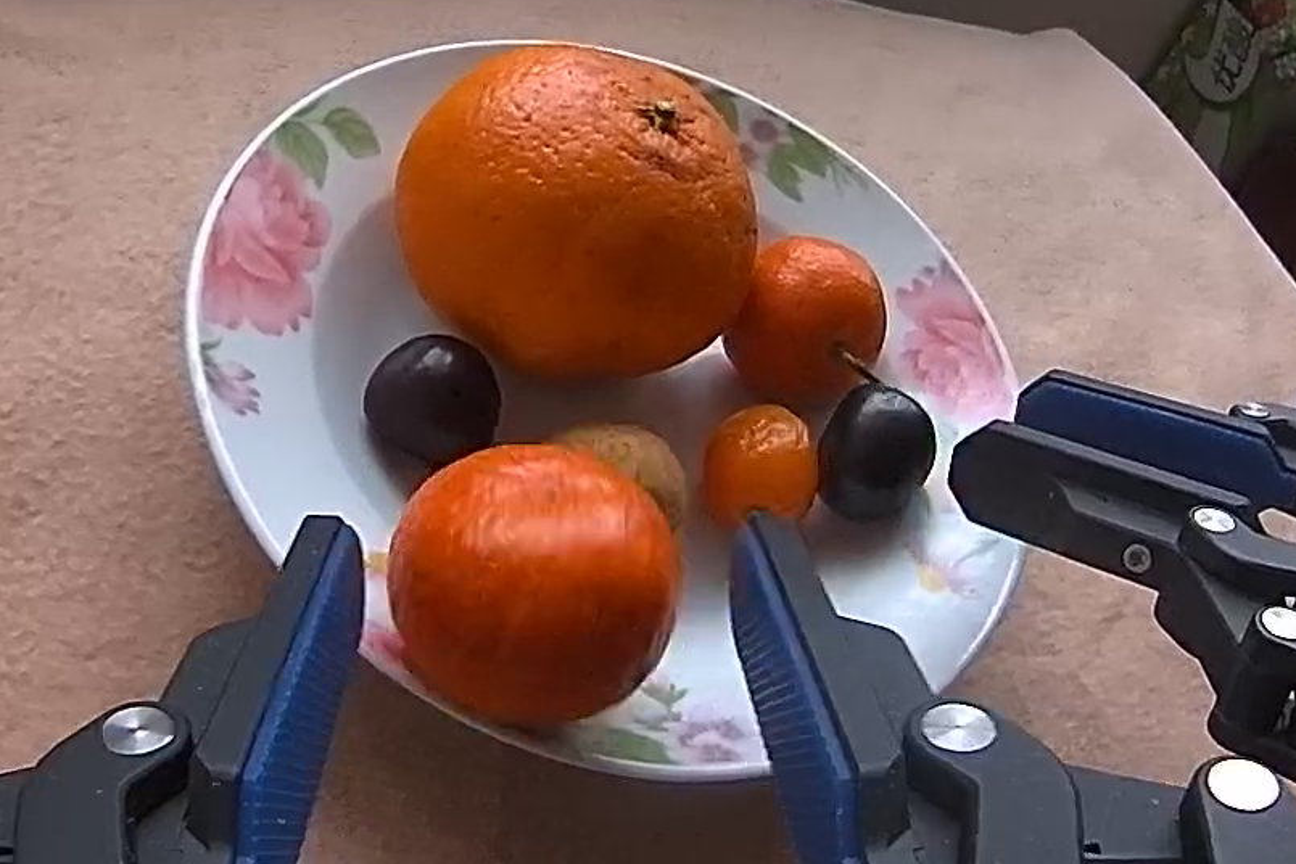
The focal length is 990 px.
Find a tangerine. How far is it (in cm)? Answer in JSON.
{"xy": [532, 586], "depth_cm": 11.0}
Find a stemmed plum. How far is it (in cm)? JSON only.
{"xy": [878, 452], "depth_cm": 18.2}
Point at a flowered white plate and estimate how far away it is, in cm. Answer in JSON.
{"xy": [266, 248], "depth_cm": 18.6}
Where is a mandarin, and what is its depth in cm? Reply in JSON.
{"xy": [805, 320], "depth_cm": 20.0}
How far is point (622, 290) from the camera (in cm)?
17.6
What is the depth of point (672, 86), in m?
0.199
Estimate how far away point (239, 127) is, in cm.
24.1
